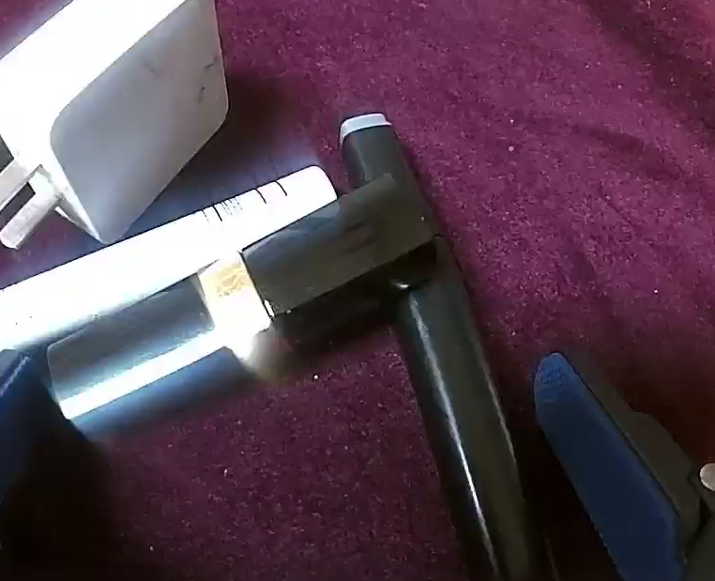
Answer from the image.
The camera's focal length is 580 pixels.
Find the depth of the surface at (368, 194). Report lengths in cm. Number only. -> 10.5
what depth is the surface at (549, 374) at
Report lengths in cm. Number only. -> 10.9
How much distance lies between the surface at (491, 376) and the surface at (328, 359), point to point, in cm? Number only. -> 3.3
